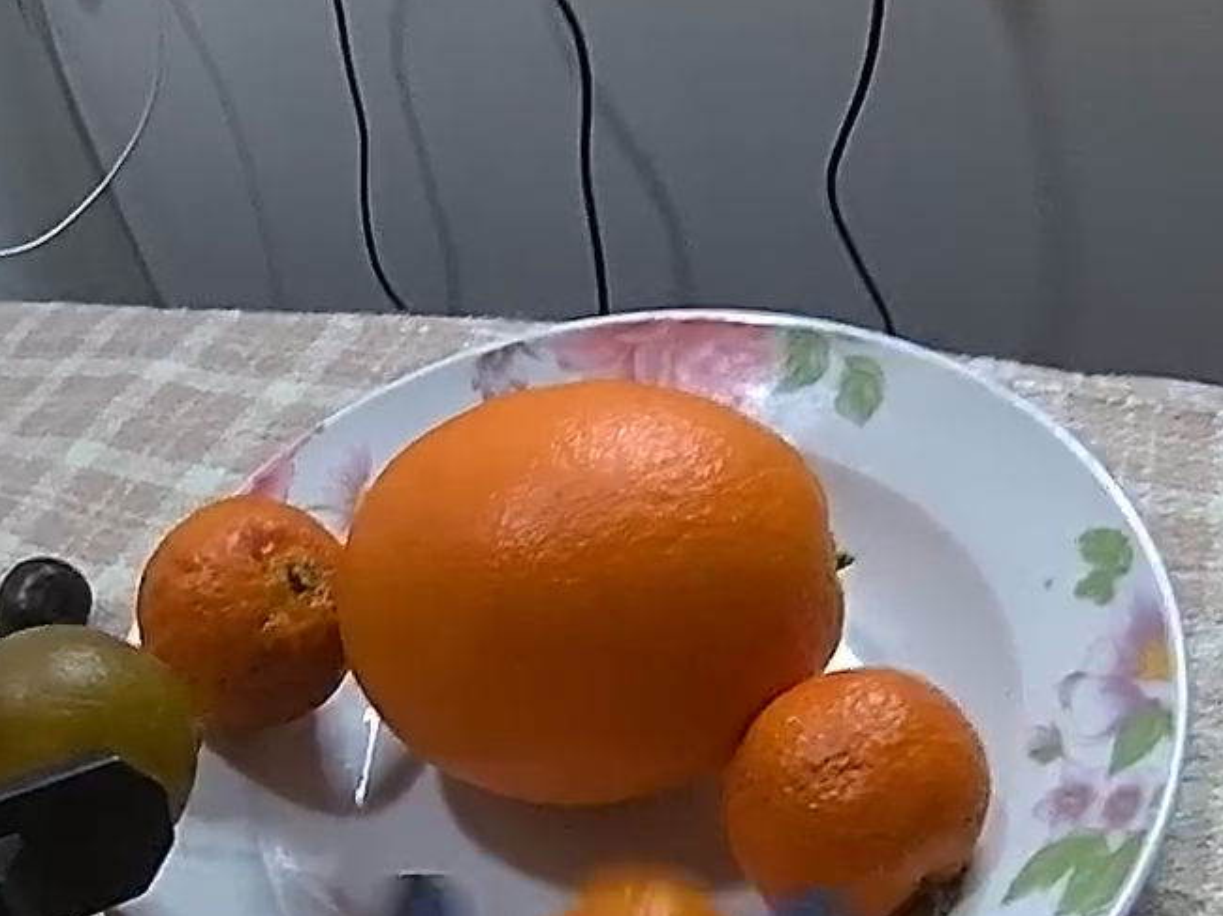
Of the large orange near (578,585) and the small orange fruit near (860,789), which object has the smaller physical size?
the small orange fruit
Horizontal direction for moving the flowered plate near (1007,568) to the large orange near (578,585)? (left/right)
left
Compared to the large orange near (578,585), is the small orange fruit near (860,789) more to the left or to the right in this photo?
right
